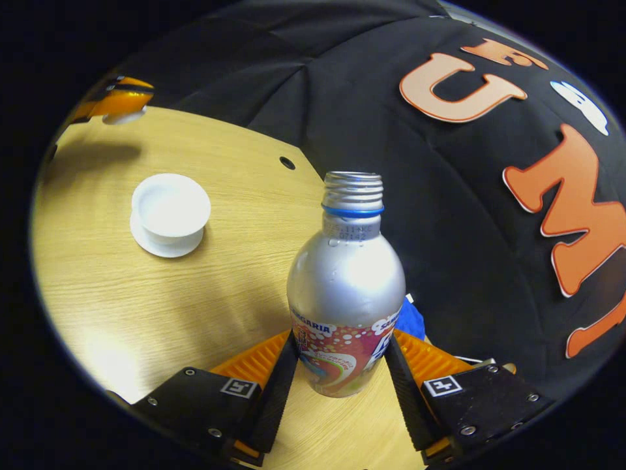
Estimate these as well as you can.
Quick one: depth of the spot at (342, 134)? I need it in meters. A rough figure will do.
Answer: Roughly 0.51m.
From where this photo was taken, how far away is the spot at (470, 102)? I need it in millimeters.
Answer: Roughly 272mm from the viewpoint.
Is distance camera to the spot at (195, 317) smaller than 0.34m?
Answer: yep
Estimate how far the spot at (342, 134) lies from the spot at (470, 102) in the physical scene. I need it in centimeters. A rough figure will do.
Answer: The distance is about 36cm.
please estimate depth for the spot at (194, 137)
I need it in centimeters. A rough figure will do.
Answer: I'd estimate 34cm.
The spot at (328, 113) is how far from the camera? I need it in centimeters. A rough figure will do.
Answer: Roughly 53cm.
